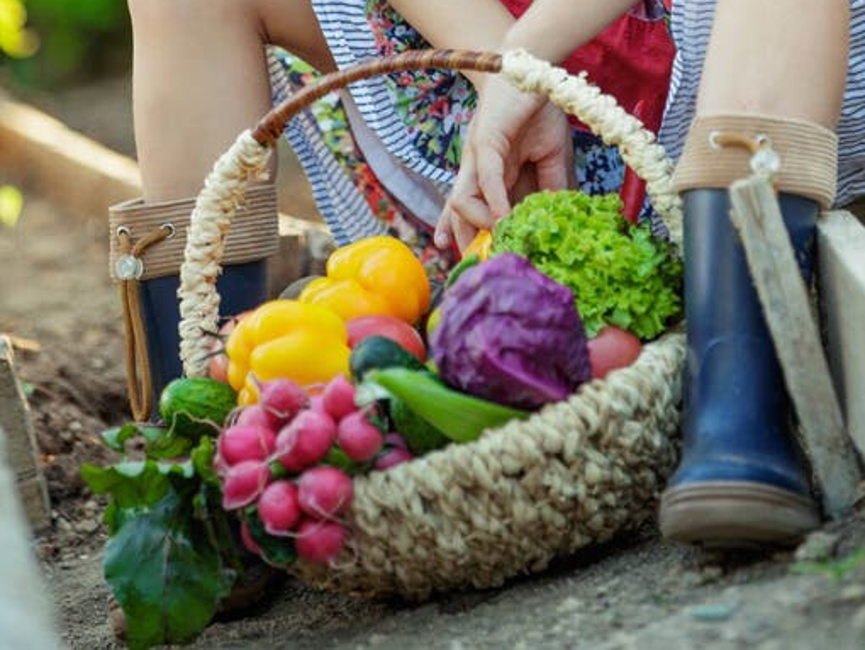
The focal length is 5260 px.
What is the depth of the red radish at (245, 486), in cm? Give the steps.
Opposite edges: (245, 461), (244, 508)
Actual span ≈ 2.5 cm
Span in the image = sqrt((245 - 244)^2 + (508 - 461)^2) = 47 px
Distance from the camera = focal length * actual span / span in the image = 5260 * 2.5 / 47 = 279.8 cm
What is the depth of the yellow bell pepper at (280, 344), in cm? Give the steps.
Opposite edges: (224, 350), (350, 351)
Actual span ≈ 6.8 cm
Span in the image = sqrt((350 - 224)^2 + (351 - 350)^2) = 126 px
Distance from the camera = focal length * actual span / span in the image = 5260 * 6.8 / 126 = 283.9 cm
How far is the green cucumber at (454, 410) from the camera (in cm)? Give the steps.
Opposite edges: (367, 373), (494, 430)
Actual span ≈ 7.4 cm
Span in the image = sqrt((494 - 367)^2 + (430 - 373)^2) = 139 px
Distance from the camera = focal length * actual span / span in the image = 5260 * 7.4 / 139 = 280.0 cm
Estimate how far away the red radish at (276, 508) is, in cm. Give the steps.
Opposite edges: (279, 479), (279, 536)
Actual span ≈ 3.0 cm
Span in the image = 536 - 479 = 57 px
Distance from the camera = focal length * actual span / span in the image = 5260 * 3.0 / 57 = 276.8 cm
